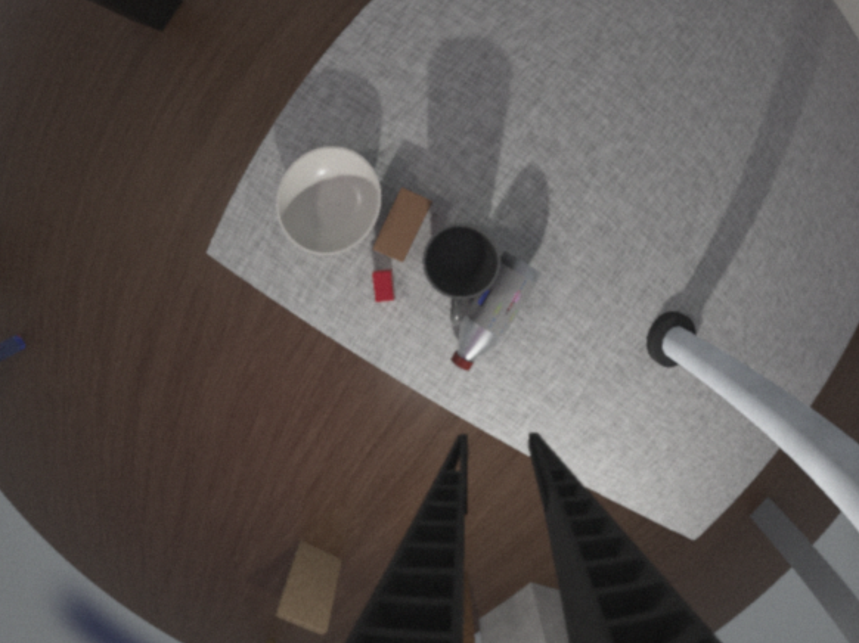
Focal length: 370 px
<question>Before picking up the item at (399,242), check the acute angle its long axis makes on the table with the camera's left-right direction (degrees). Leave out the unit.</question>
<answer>65</answer>
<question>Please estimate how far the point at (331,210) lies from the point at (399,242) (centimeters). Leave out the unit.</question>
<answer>10.6</answer>
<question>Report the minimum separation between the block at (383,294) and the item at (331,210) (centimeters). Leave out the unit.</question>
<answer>4.5</answer>
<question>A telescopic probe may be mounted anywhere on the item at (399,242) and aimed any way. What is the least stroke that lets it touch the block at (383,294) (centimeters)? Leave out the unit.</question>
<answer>1.7</answer>
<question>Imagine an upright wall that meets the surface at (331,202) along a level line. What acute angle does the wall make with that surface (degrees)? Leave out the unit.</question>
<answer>90</answer>
